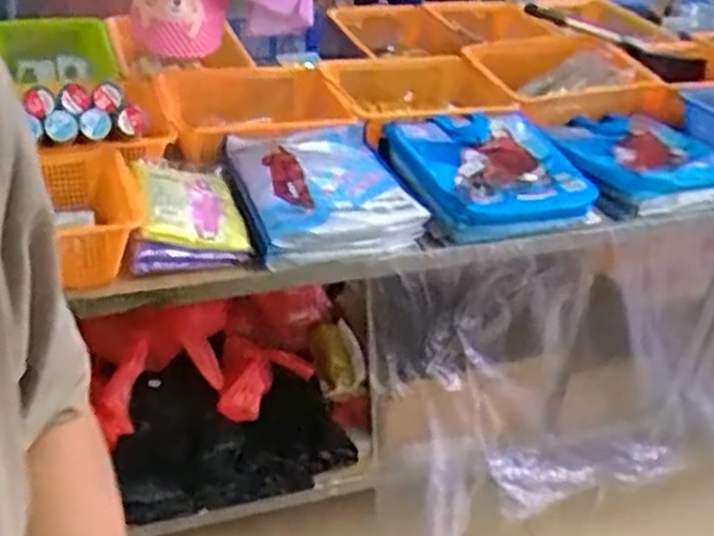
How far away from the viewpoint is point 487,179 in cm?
153.2

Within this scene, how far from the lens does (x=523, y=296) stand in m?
1.767

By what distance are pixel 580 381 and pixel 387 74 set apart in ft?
2.712

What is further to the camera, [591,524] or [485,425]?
[591,524]

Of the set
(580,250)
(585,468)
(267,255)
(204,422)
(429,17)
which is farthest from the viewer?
(429,17)

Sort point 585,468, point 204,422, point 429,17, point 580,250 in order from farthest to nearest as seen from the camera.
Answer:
point 429,17
point 585,468
point 204,422
point 580,250

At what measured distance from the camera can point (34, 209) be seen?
0.288 m

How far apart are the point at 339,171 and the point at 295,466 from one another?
0.642 meters

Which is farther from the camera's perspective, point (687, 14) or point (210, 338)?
point (687, 14)

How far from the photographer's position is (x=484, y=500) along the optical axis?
5.615 ft

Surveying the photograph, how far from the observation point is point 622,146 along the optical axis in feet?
5.934

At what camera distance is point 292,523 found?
170.7cm

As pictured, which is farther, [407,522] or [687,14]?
[687,14]

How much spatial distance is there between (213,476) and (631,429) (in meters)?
0.995

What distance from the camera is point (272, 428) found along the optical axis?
172.1 cm

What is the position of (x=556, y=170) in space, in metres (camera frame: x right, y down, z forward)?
(0.383, -0.188, 1.571)

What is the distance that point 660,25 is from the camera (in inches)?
94.97

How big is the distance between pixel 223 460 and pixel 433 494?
43.6cm

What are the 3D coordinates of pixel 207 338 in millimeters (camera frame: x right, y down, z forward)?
(-323, 152, 1720)

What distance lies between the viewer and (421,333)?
1454mm

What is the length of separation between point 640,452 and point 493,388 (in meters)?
0.477

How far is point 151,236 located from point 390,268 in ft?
1.322

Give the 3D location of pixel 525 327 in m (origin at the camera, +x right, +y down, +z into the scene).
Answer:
(0.372, 0.133, 1.808)
